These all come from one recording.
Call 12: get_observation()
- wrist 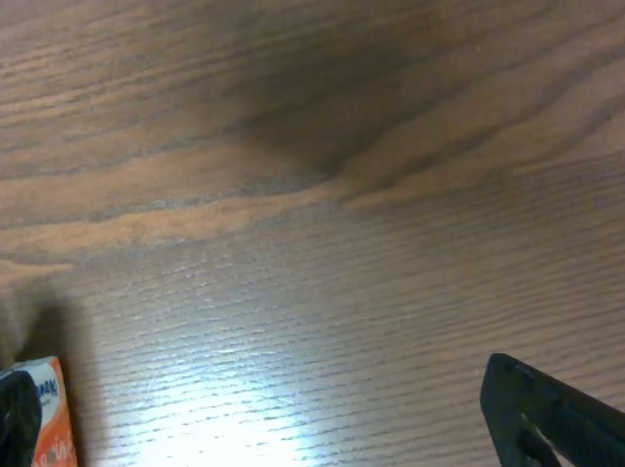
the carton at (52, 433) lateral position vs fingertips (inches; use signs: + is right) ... -4
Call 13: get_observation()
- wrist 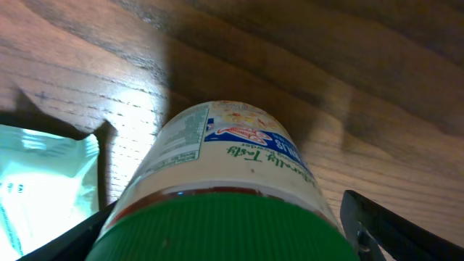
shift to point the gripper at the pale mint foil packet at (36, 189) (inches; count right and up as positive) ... (-3, 0)
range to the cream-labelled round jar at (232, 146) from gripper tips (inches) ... 2
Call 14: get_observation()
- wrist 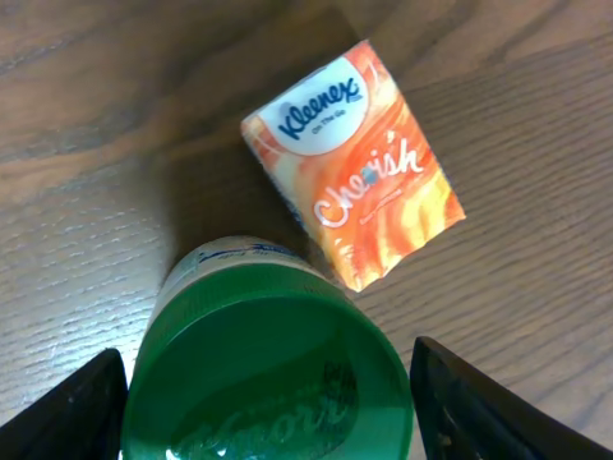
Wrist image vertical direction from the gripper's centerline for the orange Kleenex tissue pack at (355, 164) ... up
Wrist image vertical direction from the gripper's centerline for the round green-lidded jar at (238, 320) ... up
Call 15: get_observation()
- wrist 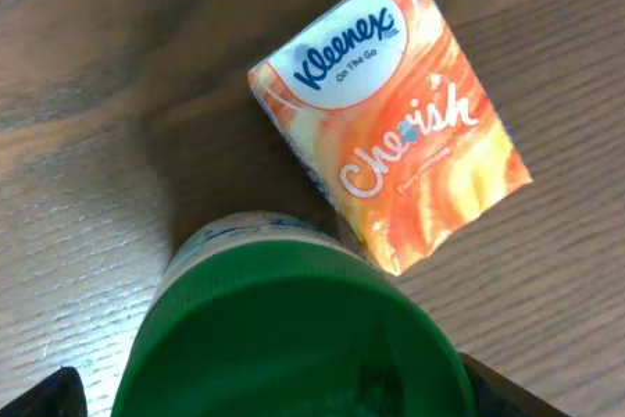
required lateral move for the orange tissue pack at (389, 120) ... right
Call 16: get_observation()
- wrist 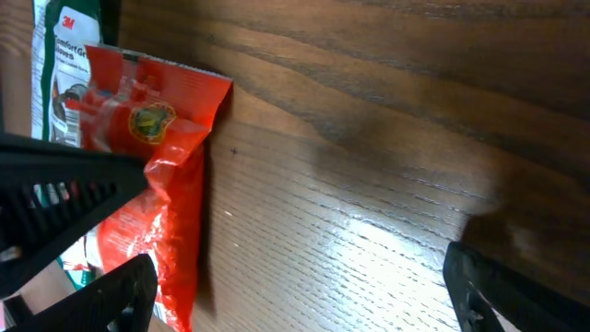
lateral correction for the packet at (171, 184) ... left
